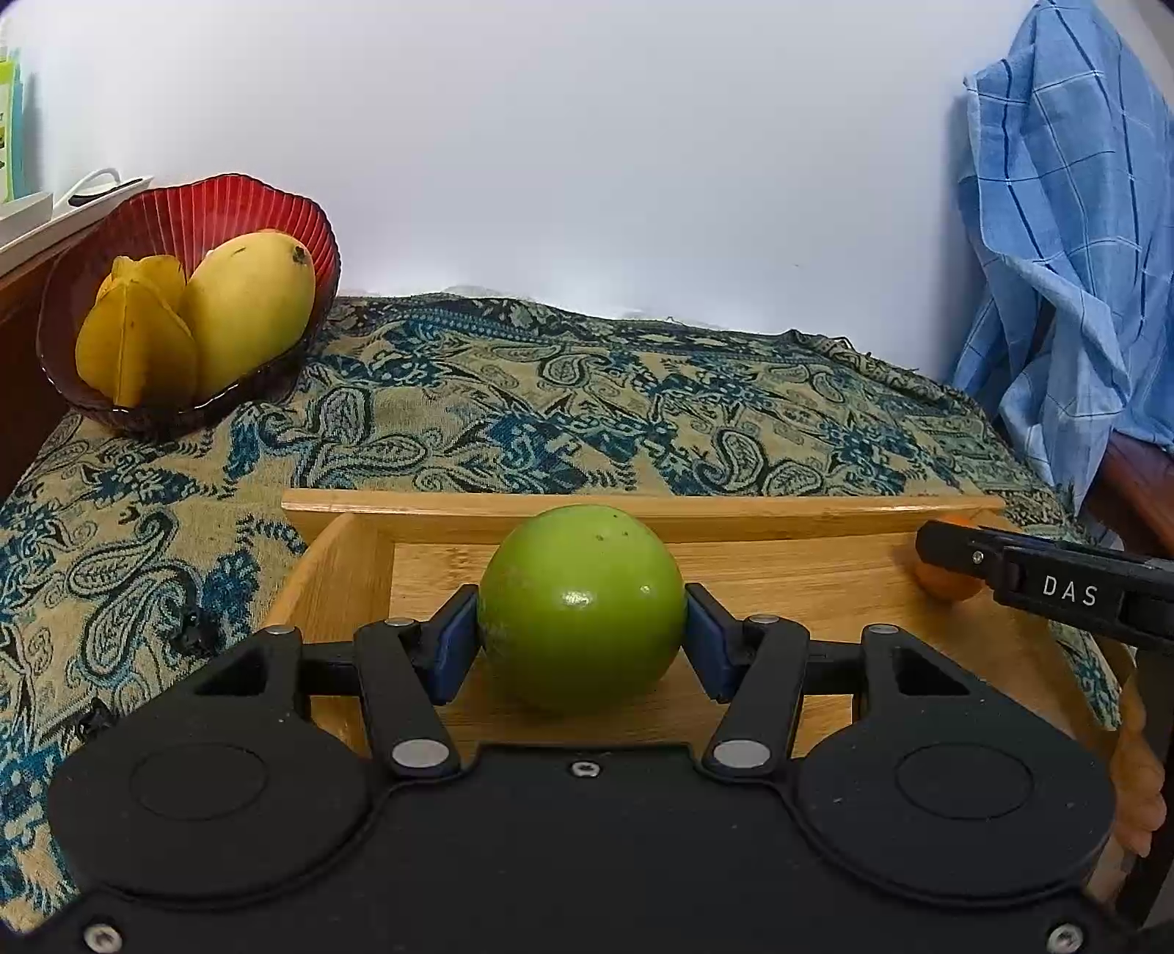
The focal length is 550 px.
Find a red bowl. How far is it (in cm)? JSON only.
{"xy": [185, 223], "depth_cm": 30.6}
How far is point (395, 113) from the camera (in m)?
0.401
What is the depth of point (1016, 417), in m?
0.511
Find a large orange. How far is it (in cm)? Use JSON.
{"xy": [952, 588], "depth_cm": 20.6}
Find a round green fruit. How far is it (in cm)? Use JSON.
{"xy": [580, 601], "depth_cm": 12.1}
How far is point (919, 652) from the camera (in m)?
0.079
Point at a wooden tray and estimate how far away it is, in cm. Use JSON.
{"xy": [817, 561], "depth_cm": 22.8}
